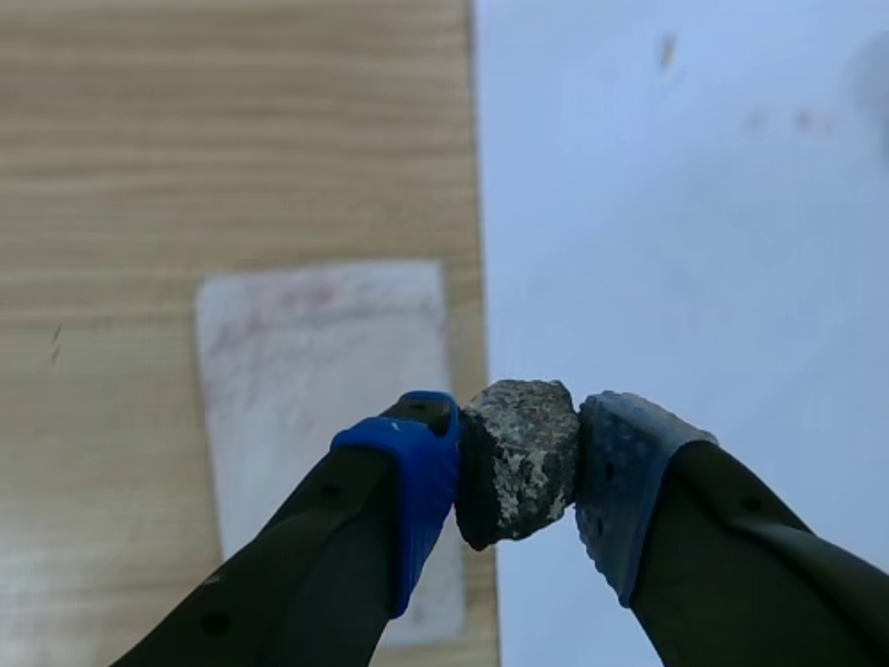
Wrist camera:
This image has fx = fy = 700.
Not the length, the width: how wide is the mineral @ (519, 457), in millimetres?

approximately 23 millimetres

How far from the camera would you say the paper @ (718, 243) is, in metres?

approximately 0.190 metres

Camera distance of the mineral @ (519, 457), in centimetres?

approximately 13.3 centimetres

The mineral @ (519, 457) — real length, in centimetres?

approximately 3.3 centimetres

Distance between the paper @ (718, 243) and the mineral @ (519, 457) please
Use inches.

approximately 3.9 inches

